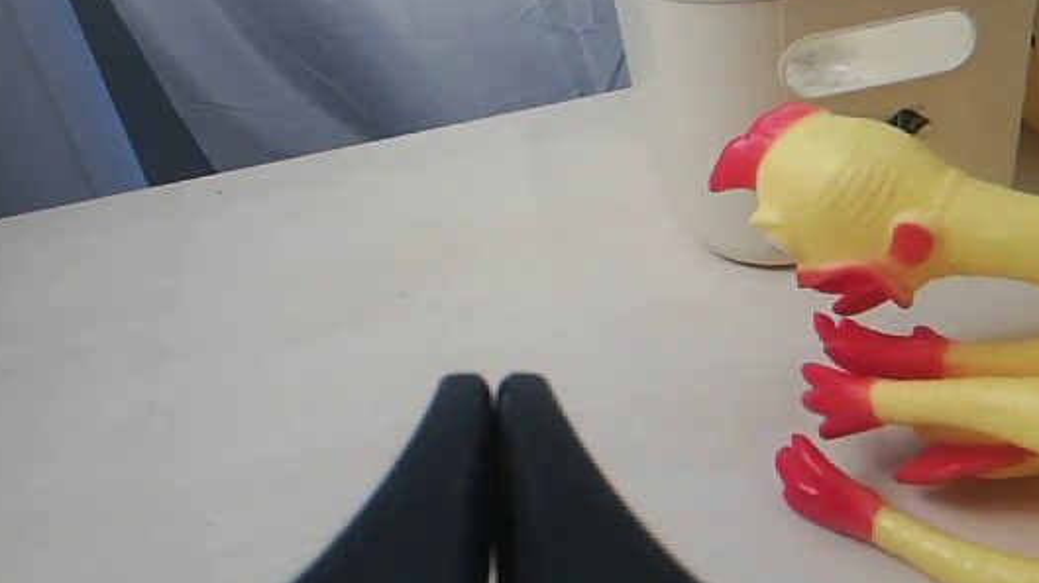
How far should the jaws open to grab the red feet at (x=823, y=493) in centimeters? approx. 2.0 centimeters
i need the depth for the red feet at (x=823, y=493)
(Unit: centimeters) approx. 32.1 centimeters
